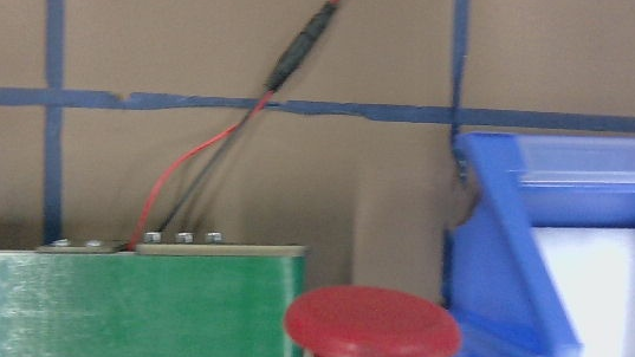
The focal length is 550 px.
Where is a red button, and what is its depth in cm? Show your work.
Position in the image: (376, 336)
Edges: (289, 334), (459, 334)
Span in pixels = 459 - 289 = 170 px
True span ≈ 4.1 cm
Distance = focal length * true span / span in pixels = 550 * 4.1 / 170 = 13.3 cm
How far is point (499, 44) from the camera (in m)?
0.342
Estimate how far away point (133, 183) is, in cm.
32.2
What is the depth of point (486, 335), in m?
0.270
